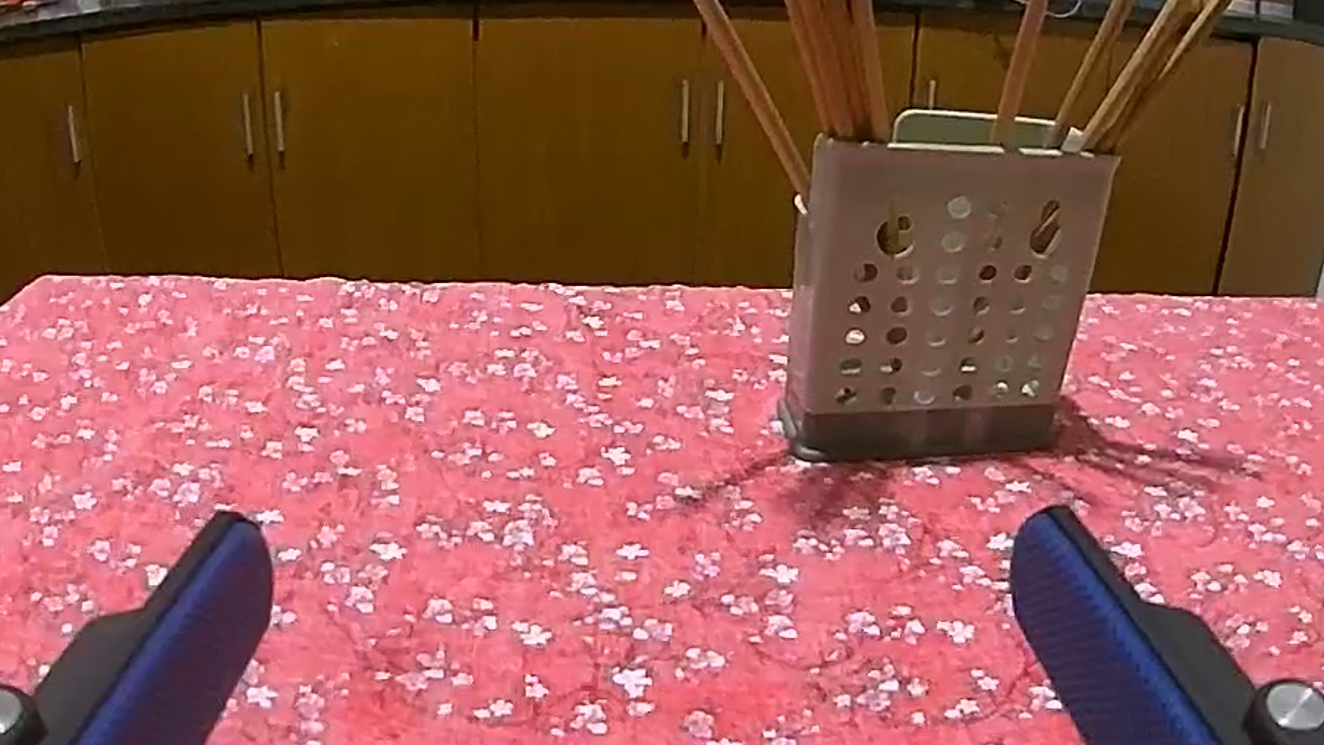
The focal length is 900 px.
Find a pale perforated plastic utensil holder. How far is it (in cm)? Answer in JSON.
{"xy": [944, 258], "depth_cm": 35.0}
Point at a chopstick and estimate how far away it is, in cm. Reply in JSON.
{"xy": [1132, 106], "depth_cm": 32.8}
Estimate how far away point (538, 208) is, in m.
1.541
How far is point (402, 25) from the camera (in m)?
1.408
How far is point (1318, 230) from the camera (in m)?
1.667
